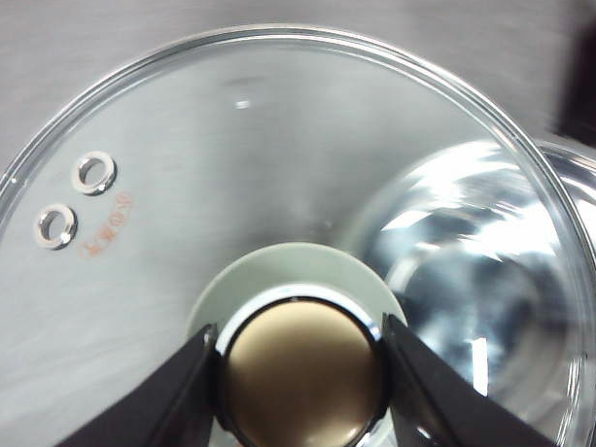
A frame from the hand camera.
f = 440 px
Q: Estimate the distance between the camera and pixel (268, 238). In cm, please.
A: 42.4
Q: Estimate the distance between the camera and pixel (11, 251). In cm, please.
A: 41.1
Q: Estimate the distance between the camera and pixel (14, 120). In cm, please.
A: 43.8
